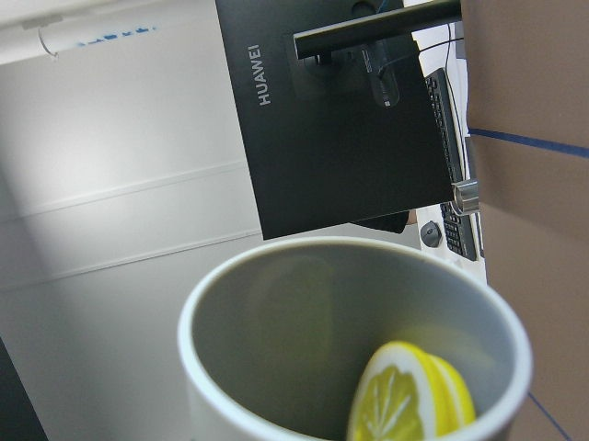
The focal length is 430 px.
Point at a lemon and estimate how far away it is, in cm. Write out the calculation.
Position in the image: (411, 397)
Endpoints: (356, 391), (467, 391)
Apparent size = 467 - 356 = 111 px
Physical size ~ 3.9 cm
Distance = focal length * physical size / apparent size = 430 * 3.9 / 111 = 15.1 cm
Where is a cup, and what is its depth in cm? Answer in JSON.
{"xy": [282, 325], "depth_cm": 14.4}
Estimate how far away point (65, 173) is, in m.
2.623
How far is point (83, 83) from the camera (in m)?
2.524
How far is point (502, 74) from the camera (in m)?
0.524
